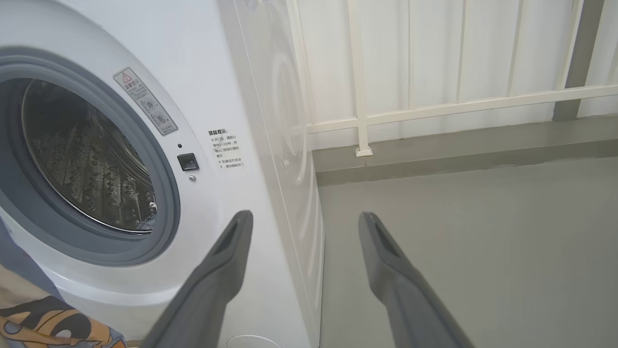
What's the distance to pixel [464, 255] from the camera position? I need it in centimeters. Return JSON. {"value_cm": 65.2}
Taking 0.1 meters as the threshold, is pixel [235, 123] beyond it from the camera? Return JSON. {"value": true}
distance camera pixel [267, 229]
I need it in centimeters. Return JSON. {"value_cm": 32.4}
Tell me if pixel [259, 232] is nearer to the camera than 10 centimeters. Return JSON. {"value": false}
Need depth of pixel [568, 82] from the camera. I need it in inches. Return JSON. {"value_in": 36.0}
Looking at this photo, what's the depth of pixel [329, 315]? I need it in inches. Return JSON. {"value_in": 22.7}
